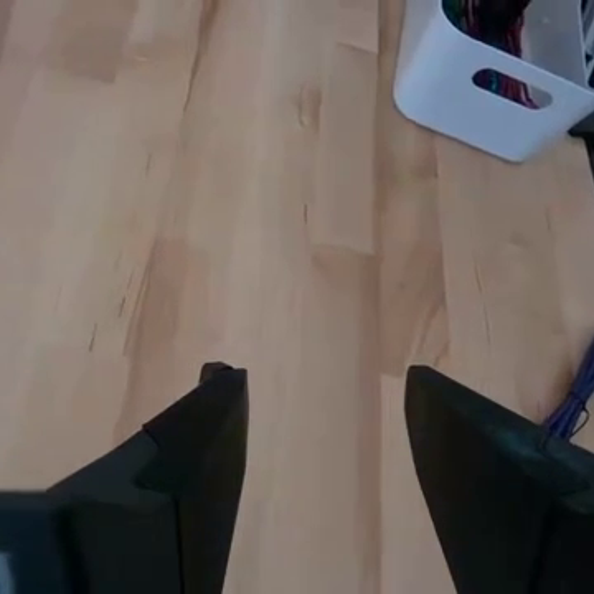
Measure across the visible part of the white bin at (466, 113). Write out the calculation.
Physical size ≈ 14.8 cm
Edges: (396, 80), (586, 80)
Size in pixels = 586 − 396 = 190 px
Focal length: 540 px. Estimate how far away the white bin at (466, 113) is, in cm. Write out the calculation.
Depth = focal length × physical size / size in pixels = 540 × 14.8 / 190 = 42.1 cm
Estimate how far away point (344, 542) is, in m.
0.27
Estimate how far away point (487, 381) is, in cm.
33.3
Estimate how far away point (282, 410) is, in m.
0.29
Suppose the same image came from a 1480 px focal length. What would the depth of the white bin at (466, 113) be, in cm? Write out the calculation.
Depth = focal length × physical size / size in pixels = 1480 × 14.8 / 190 = 115.3 cm
